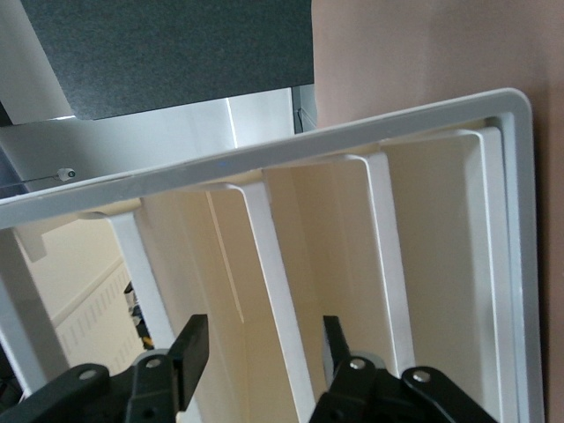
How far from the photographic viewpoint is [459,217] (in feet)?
0.755

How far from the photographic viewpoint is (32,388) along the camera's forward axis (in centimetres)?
17.3

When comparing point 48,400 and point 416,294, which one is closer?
point 48,400

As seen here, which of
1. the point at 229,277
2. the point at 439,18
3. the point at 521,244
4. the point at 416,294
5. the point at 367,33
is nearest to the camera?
the point at 521,244

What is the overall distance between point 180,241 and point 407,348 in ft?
0.536

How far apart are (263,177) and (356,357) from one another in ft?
0.313

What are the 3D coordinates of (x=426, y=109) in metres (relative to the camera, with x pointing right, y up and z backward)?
(0.072, 0.054, -0.173)

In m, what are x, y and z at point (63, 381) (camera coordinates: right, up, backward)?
(-0.067, -0.050, -0.103)

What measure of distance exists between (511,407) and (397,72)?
0.937ft

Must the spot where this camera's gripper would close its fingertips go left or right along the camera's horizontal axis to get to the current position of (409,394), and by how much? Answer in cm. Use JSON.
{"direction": "right", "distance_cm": 4.8}

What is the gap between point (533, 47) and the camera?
18.2cm

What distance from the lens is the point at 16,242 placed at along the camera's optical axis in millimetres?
173

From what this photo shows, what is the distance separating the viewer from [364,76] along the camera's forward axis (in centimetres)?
39.7

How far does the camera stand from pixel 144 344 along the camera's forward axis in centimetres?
23.3

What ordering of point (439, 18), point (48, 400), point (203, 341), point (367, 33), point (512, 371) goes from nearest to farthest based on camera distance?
point (48, 400)
point (203, 341)
point (512, 371)
point (439, 18)
point (367, 33)

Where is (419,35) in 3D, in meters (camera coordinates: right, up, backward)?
(0.110, 0.147, -0.278)

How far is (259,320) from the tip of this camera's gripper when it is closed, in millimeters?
381

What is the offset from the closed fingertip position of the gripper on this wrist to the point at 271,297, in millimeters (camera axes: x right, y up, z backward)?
(3, 17, -23)

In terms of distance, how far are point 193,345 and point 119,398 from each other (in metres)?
0.035

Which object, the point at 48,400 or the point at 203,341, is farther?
the point at 203,341

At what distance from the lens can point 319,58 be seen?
553 mm

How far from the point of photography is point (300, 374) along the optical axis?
0.660 ft

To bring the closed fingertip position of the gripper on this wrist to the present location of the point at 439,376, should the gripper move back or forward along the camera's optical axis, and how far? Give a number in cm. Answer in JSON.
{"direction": "back", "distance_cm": 5.8}

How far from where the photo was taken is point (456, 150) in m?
0.212

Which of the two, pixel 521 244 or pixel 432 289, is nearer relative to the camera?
pixel 521 244

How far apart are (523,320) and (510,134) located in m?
0.114

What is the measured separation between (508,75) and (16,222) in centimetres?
27.7
